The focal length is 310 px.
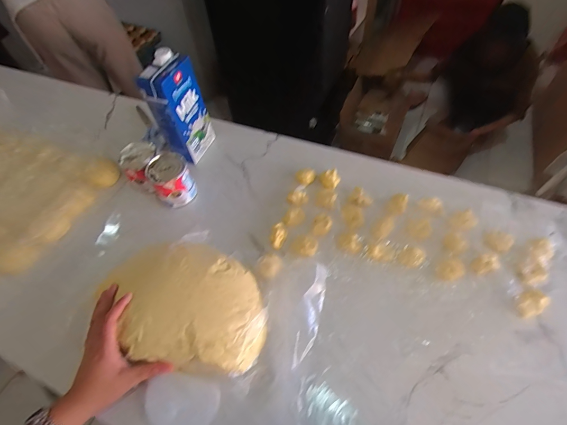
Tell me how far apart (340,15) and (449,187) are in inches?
43.45

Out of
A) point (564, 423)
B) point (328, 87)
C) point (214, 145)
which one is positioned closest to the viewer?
point (564, 423)

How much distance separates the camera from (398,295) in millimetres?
474

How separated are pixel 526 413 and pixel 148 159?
693 mm

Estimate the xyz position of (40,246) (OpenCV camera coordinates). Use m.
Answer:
(-0.433, 0.061, 0.548)

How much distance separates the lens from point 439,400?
0.40 meters

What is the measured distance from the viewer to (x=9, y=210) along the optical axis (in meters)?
0.59

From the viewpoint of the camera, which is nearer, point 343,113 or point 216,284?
point 216,284

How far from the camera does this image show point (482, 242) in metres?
0.51

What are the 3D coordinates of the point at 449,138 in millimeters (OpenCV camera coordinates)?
(865, -384, 1600)

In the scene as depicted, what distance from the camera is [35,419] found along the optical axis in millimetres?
357

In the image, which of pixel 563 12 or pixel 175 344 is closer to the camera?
pixel 175 344

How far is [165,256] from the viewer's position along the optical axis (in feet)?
1.61

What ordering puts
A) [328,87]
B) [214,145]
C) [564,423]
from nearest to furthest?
[564,423]
[214,145]
[328,87]

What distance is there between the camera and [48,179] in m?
0.61

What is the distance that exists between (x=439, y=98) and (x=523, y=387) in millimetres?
1747

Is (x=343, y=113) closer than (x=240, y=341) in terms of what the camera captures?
No

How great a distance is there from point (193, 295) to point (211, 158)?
34.3cm

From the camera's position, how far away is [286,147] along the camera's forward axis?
67.5 cm

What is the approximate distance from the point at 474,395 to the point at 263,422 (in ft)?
0.90

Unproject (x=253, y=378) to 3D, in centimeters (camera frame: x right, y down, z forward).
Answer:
(-4.2, 22.9, 42.3)

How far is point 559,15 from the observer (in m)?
1.65

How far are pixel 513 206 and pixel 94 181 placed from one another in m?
0.80
